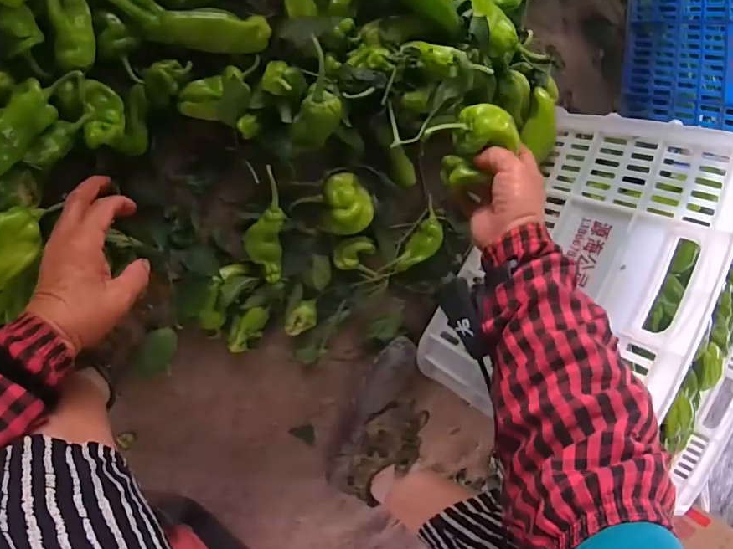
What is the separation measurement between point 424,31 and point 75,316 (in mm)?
433

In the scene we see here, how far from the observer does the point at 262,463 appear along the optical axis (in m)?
0.637

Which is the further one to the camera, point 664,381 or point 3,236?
point 664,381

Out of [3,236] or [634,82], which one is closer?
[3,236]

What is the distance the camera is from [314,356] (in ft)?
1.962

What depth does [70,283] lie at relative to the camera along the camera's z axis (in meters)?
0.305

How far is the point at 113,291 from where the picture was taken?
1.056ft

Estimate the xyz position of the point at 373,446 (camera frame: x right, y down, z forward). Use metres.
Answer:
(0.013, 0.214, 0.617)

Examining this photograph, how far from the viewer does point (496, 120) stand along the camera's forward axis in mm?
431

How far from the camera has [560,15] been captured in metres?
0.648

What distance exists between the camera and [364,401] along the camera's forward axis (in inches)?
24.07

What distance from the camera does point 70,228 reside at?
322 millimetres

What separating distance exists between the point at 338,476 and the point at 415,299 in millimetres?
252

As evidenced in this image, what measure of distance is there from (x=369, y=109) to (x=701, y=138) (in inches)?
14.75

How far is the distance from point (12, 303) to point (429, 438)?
611 mm

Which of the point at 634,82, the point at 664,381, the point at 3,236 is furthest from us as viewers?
the point at 634,82

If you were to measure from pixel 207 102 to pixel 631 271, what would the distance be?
0.454 meters

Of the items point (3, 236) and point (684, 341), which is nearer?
point (3, 236)

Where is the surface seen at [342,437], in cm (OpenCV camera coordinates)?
(-2.7, 20.9, 63.8)

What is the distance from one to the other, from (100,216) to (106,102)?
116 millimetres

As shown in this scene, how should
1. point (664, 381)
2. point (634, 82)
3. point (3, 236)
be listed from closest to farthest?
point (3, 236) < point (664, 381) < point (634, 82)

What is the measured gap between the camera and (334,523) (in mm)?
733

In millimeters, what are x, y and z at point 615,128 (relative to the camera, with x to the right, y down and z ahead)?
(315, -171, 568)
